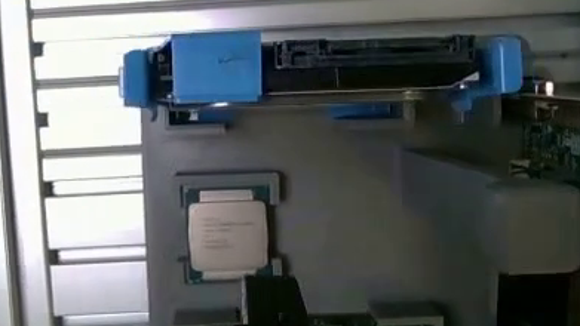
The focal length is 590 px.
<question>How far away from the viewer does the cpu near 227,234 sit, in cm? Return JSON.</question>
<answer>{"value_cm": 31}</answer>
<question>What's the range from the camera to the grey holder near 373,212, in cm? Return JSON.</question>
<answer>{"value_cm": 32}</answer>
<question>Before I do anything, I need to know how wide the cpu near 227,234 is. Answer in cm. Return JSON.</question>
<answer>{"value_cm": 4}</answer>
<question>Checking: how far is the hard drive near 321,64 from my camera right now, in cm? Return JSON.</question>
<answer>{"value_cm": 17}</answer>
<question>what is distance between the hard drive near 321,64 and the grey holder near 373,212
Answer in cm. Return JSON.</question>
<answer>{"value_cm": 17}</answer>
